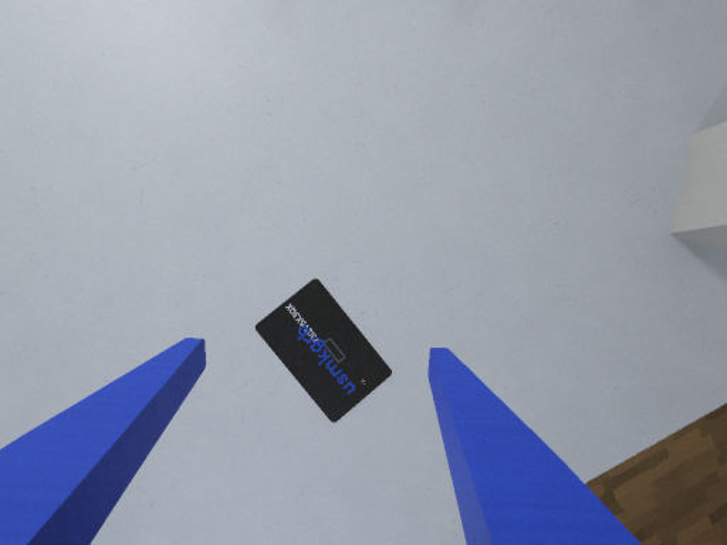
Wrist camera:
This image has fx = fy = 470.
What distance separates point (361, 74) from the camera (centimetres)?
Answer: 33.1
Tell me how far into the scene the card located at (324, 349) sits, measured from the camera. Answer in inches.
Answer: 12.6
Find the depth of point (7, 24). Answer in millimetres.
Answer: 299
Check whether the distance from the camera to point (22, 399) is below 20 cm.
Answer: No.
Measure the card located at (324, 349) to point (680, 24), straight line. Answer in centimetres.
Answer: 37.8
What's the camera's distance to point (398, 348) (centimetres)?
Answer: 32.8
